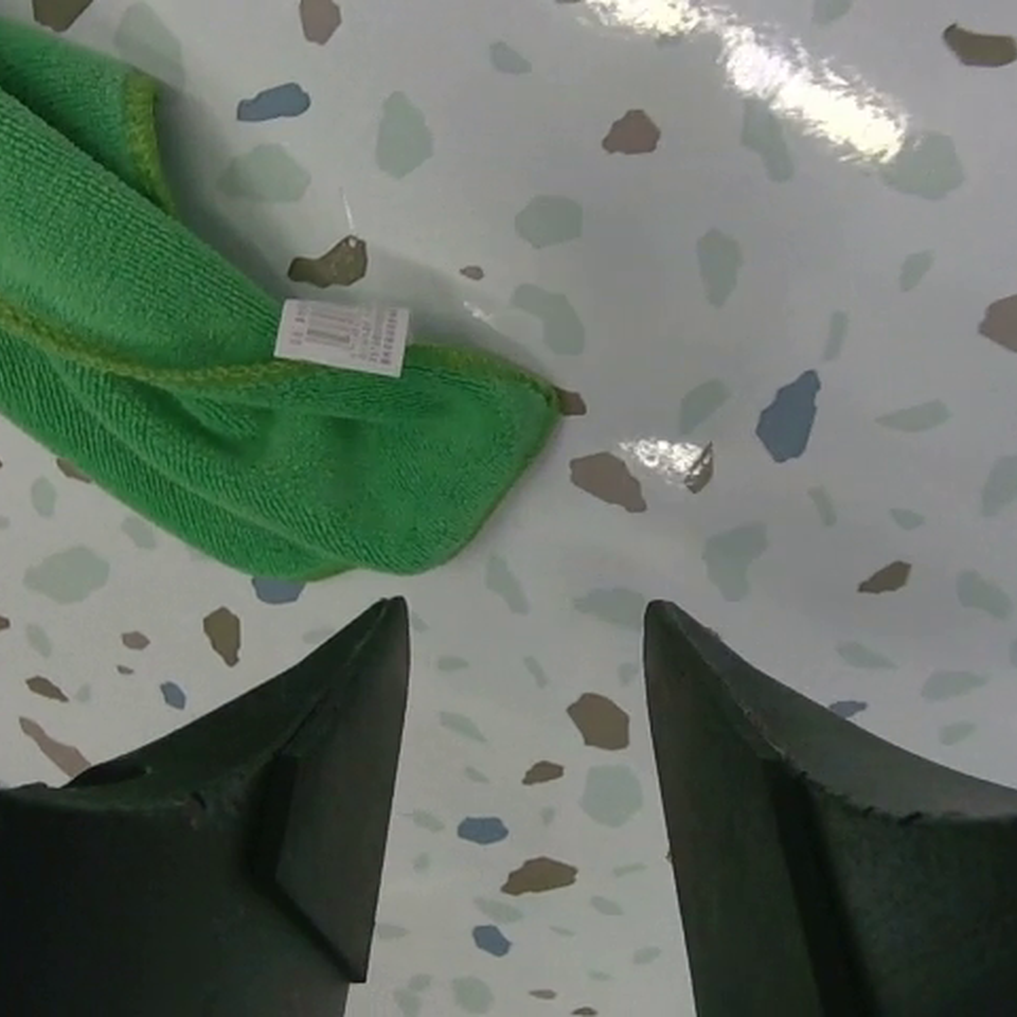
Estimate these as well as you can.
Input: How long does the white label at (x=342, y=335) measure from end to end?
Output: Looks like 0.024m.
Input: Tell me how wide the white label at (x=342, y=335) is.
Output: Probably around 0.013m.
